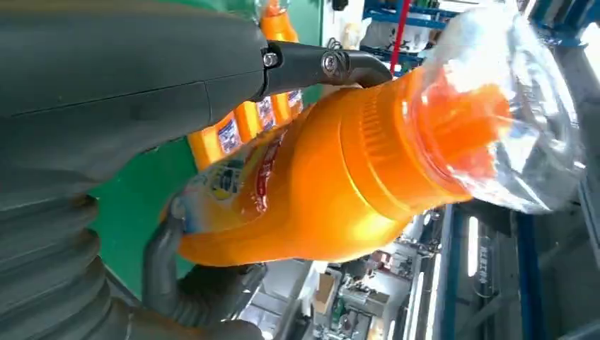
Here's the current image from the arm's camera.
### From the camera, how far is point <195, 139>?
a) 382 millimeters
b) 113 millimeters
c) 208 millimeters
a

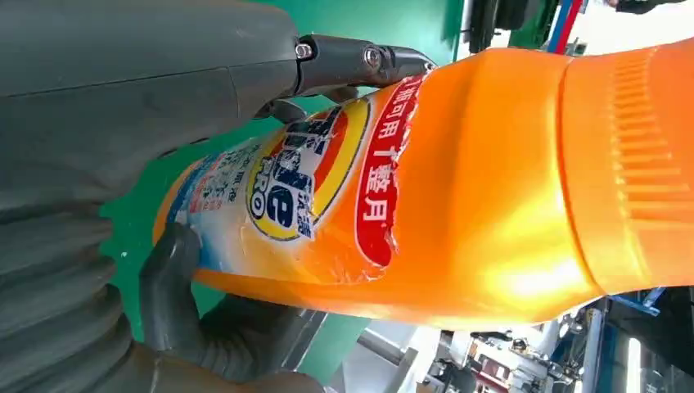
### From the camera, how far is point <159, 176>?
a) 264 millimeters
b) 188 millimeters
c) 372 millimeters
a

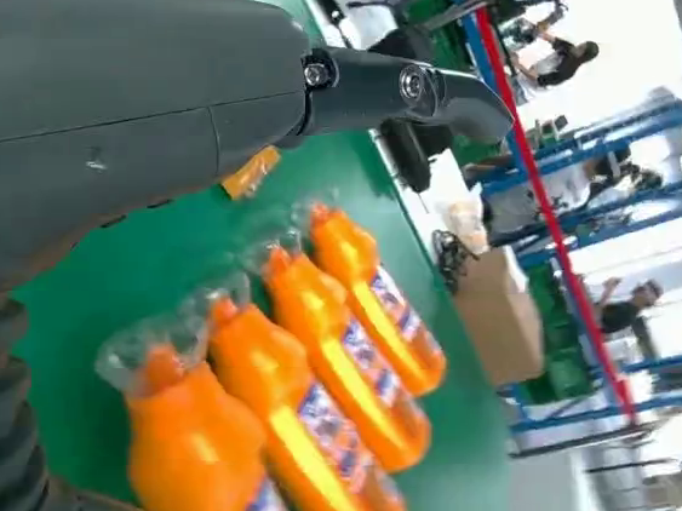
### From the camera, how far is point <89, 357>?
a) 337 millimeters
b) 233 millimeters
a

